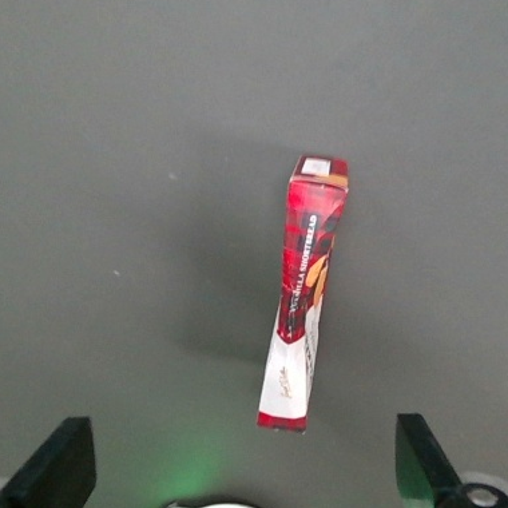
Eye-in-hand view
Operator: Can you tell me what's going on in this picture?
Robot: A slim red and white box of vanilla shortbread lies by itself on a plain grey surface. Two black gripper fingers reach in from the bottom corners, and there is a faint green glow near the bottom edge.
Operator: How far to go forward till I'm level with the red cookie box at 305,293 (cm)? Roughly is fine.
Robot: around 22 cm
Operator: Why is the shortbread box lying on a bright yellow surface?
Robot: The surface is actually grey, not yellow.
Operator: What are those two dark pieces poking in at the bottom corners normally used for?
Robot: Gripping and picking up objects
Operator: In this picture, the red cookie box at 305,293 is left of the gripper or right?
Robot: right
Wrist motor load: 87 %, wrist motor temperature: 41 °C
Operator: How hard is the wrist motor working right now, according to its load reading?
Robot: 87 %
